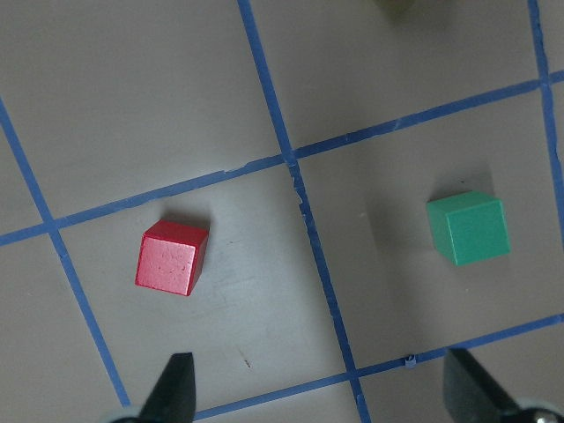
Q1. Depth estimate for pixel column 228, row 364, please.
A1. From where the picture was taken, pixel column 228, row 364 is about 42.6 cm away.

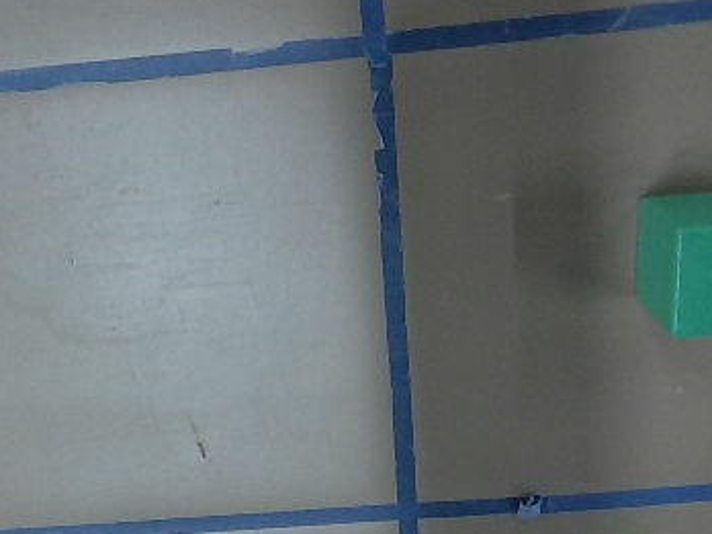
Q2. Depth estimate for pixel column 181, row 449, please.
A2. From where the picture was taken, pixel column 181, row 449 is about 47.8 cm away.

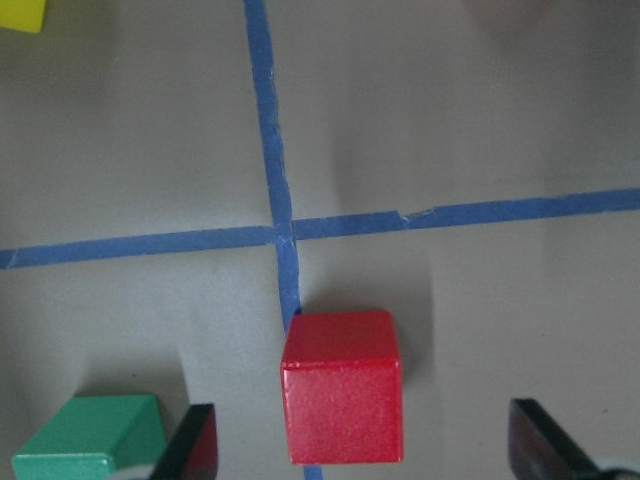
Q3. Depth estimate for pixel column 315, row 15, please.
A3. From where the picture was taken, pixel column 315, row 15 is about 20.2 cm away.

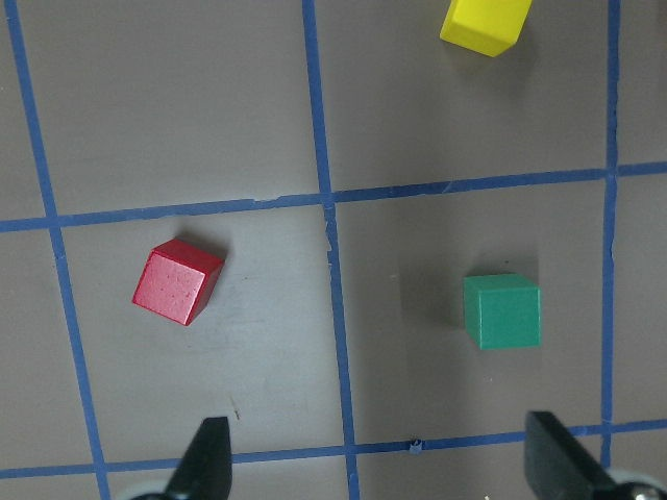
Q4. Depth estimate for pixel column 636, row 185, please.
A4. From where the picture was taken, pixel column 636, row 185 is about 41.0 cm away.

